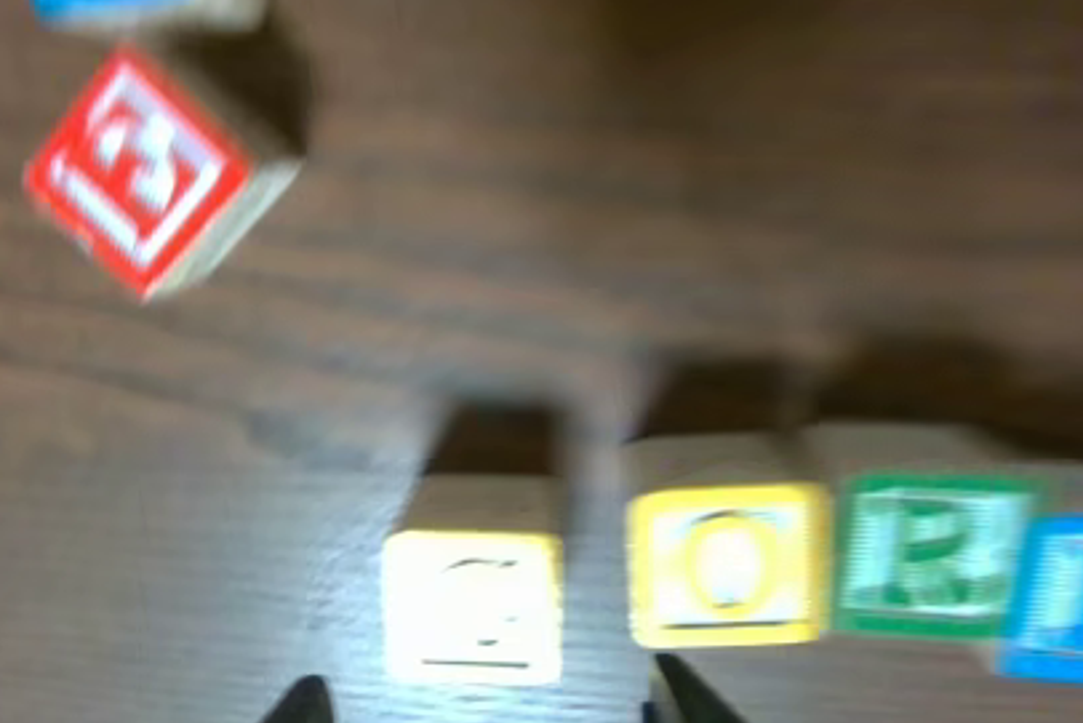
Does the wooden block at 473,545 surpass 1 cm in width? yes
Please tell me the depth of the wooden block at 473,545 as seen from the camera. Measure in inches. Maybe 6.1 in.
